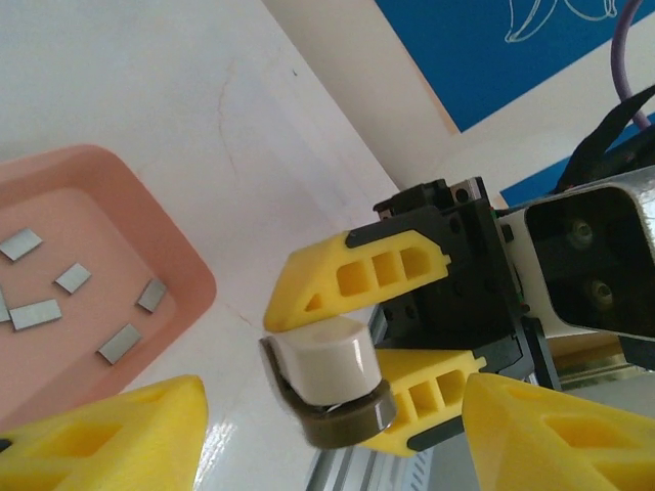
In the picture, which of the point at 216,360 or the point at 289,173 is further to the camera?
the point at 289,173

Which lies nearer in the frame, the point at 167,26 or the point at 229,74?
the point at 167,26

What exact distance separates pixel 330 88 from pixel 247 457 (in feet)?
1.968

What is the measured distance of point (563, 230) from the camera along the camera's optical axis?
127 millimetres

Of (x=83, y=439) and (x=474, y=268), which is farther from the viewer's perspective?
(x=474, y=268)

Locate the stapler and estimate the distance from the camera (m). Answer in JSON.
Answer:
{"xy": [324, 358], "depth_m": 0.100}

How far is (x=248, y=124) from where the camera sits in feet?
1.490

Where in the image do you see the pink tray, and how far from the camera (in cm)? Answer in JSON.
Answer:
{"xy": [189, 276], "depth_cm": 28.2}

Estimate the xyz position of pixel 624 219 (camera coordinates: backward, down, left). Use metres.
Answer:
(-0.106, -0.007, -0.079)

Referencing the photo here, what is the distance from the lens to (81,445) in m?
0.070

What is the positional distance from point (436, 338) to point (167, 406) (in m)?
0.113

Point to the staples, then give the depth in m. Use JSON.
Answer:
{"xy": [75, 276], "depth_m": 0.244}

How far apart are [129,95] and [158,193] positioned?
0.097m

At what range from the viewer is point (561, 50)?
57.0 cm

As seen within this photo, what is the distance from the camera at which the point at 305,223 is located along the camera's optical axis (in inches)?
17.82

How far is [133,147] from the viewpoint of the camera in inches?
12.81

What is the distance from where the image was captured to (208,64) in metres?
0.447

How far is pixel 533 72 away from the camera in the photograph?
0.595 m

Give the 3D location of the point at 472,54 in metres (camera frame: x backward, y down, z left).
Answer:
(-0.610, -0.290, -0.220)

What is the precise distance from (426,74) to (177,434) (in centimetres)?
67.2
